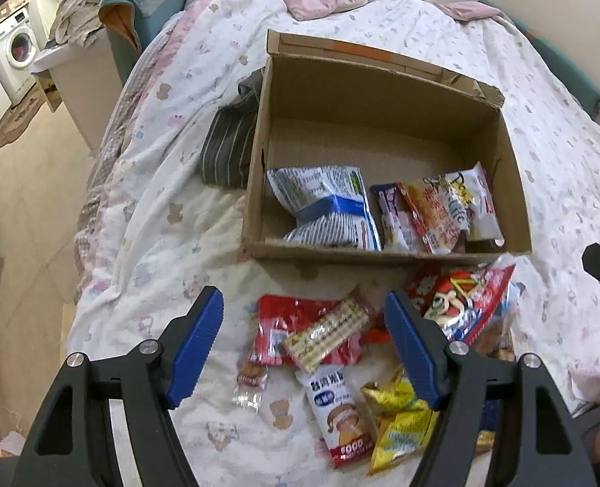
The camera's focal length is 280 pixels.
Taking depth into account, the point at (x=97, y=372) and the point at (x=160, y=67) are 0.42 meters apart.
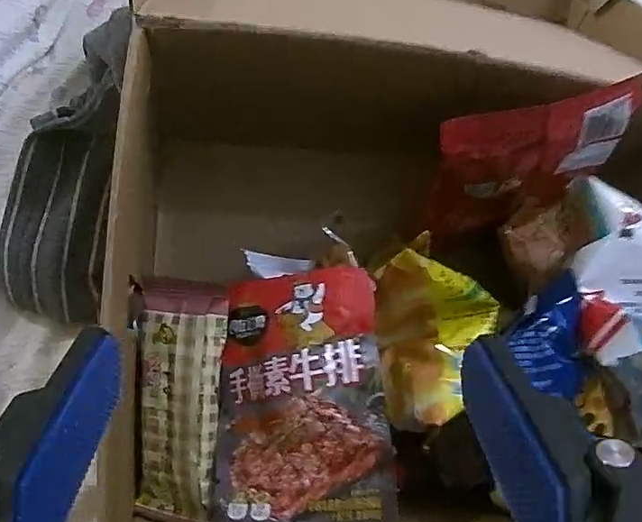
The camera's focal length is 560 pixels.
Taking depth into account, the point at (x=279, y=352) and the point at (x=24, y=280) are 0.13 meters apart.
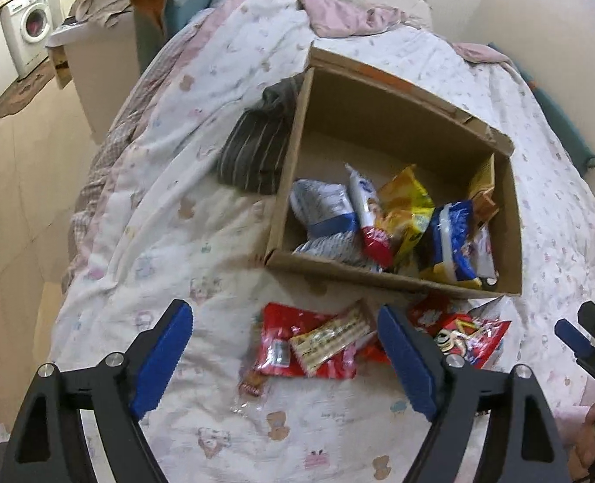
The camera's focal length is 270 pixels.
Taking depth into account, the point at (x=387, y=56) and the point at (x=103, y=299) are 0.80 meters apart.
